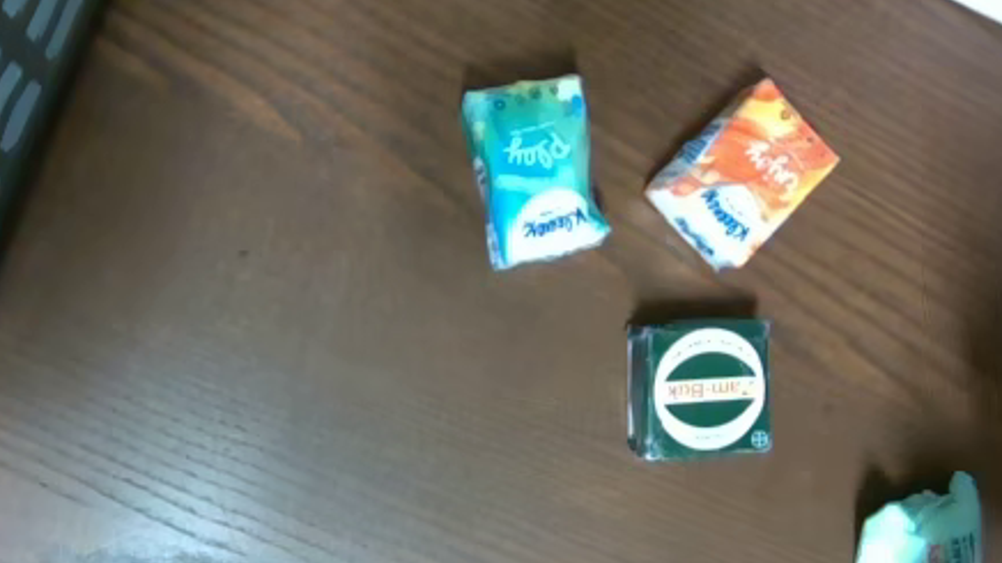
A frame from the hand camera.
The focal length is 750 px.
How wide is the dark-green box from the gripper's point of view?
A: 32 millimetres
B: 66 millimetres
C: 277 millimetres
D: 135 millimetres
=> B
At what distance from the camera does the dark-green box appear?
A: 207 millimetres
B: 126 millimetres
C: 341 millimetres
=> C
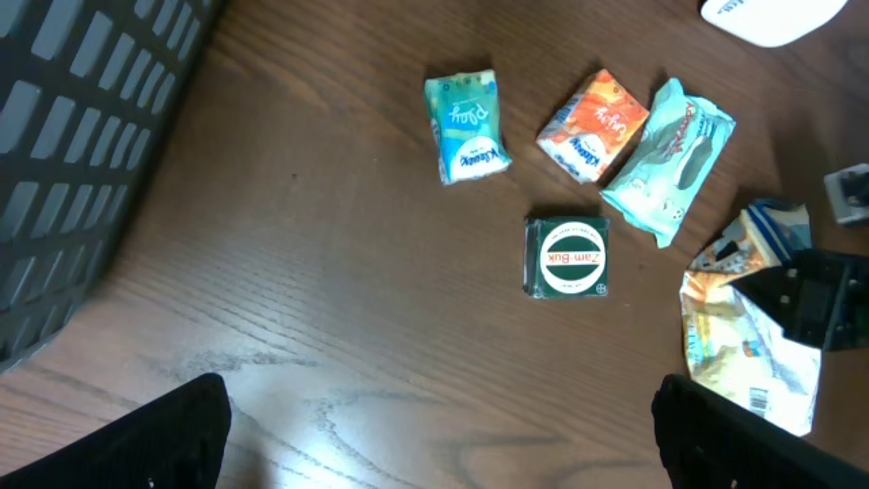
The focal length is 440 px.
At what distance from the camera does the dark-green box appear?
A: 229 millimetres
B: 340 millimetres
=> B
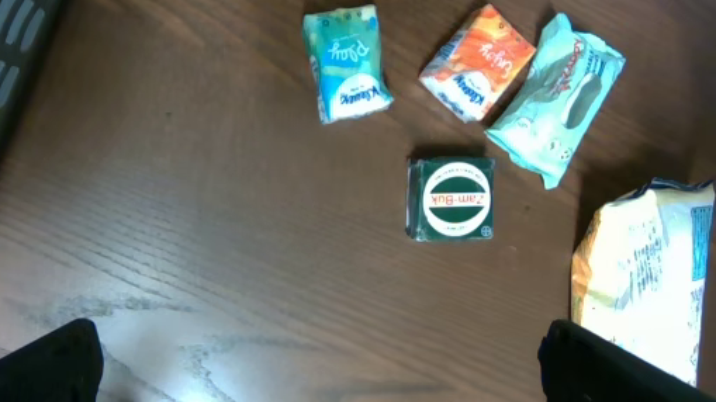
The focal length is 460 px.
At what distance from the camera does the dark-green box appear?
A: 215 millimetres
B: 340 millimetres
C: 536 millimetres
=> B
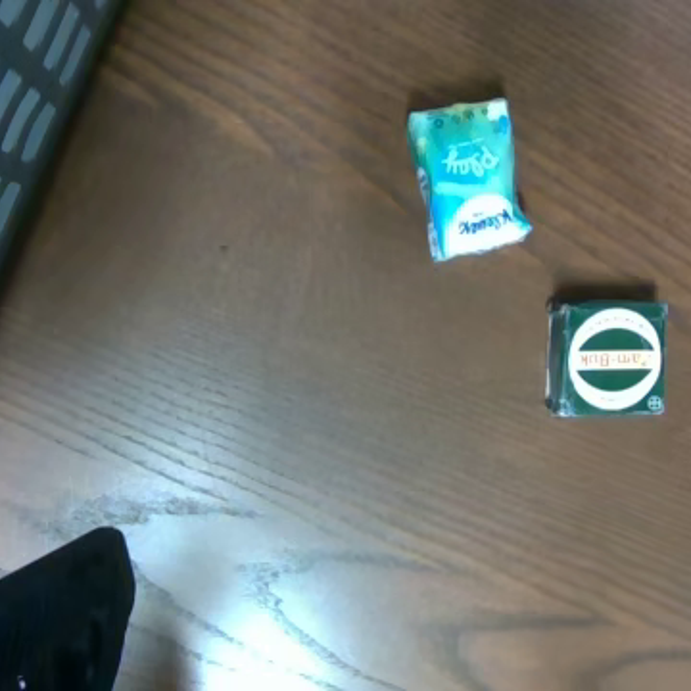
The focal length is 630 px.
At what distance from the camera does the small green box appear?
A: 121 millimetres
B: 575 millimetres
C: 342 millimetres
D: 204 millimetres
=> C
